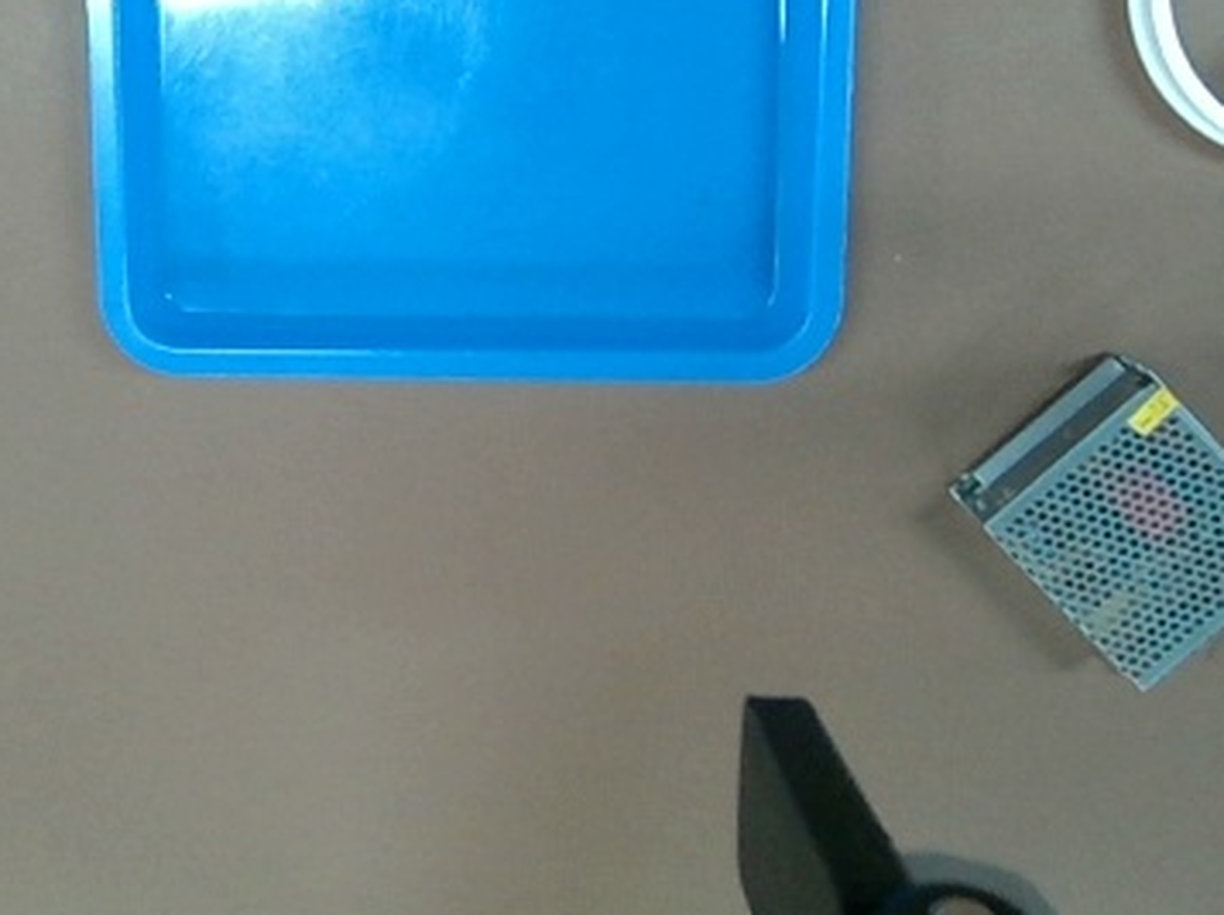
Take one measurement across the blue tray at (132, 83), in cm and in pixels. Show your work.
Physical span ≈ 33.6 cm
Edge pixels: (90, 73), (852, 73)
Span in the image = 852 − 90 = 762 px
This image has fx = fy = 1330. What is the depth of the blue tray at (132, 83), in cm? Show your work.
Depth = focal length × physical span ÷ span in the image = 1330 × 33.6 ÷ 762 = 58.6 cm
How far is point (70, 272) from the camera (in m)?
0.63
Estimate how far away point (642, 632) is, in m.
0.65
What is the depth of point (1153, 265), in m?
0.60
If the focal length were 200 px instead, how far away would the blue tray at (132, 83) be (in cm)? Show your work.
Depth = focal length × physical span ÷ span in the image = 200 × 33.6 ÷ 762 = 8.8 cm
